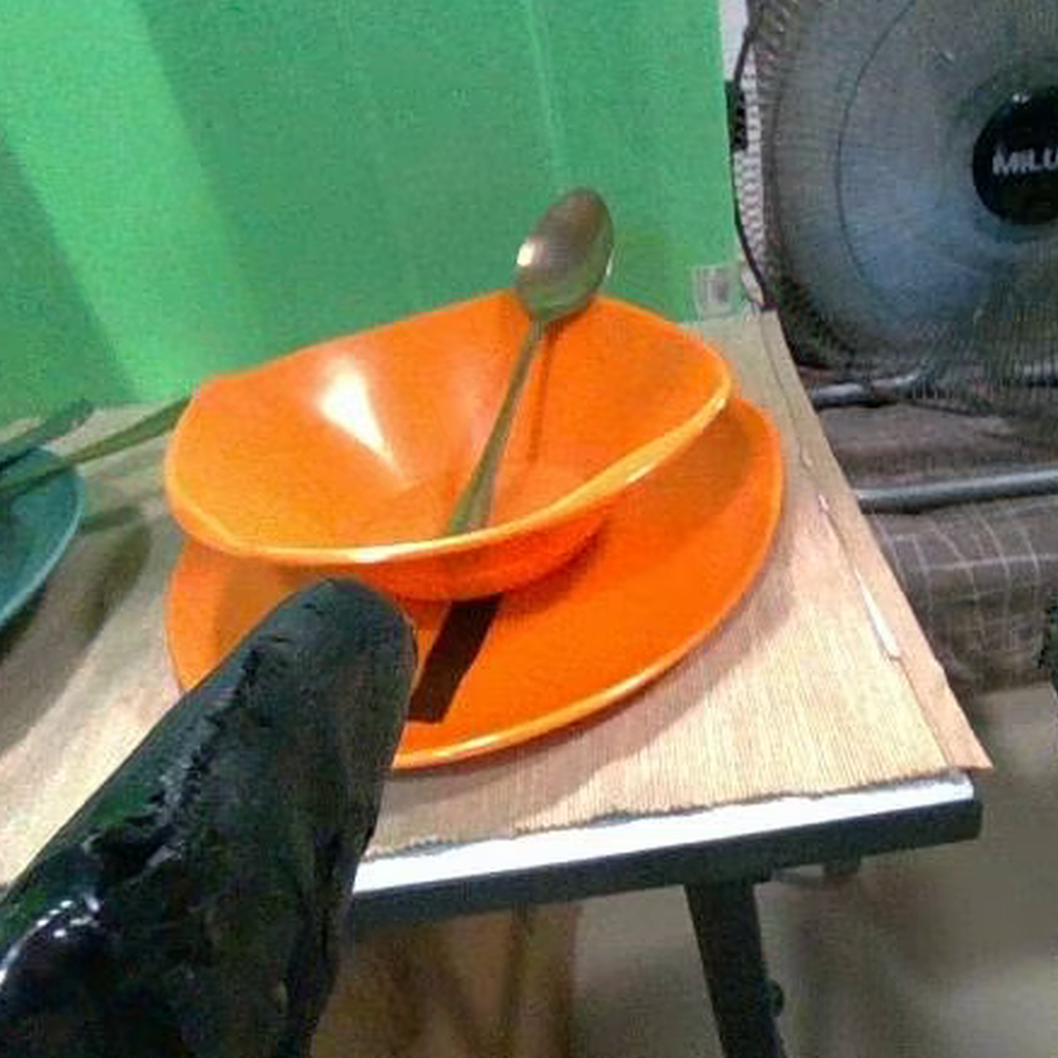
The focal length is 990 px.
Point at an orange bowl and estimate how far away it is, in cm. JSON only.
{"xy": [322, 457], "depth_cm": 36.4}
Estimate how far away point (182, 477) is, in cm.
31.0
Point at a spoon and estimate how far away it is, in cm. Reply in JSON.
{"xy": [564, 257], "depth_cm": 37.6}
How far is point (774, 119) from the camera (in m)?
0.680
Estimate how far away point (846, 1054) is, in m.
0.813
